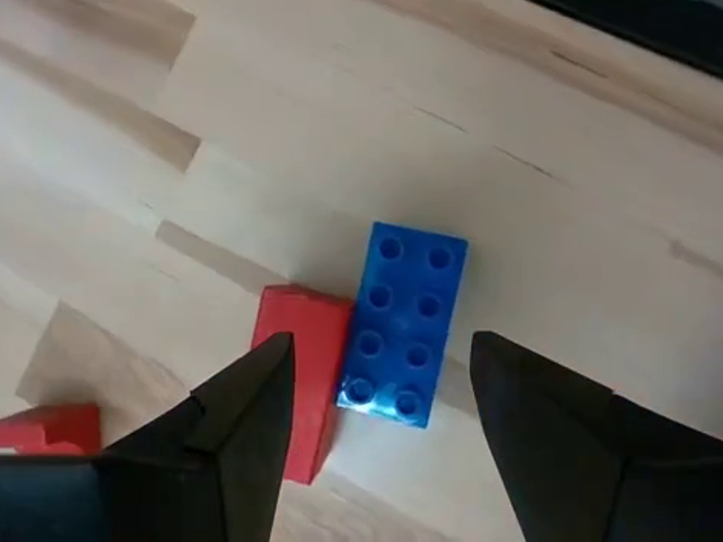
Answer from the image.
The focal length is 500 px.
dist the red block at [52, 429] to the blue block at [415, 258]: 14.7 cm
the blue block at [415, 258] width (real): 3.2 cm
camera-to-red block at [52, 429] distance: 18.3 cm
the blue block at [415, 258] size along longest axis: 6.3 cm
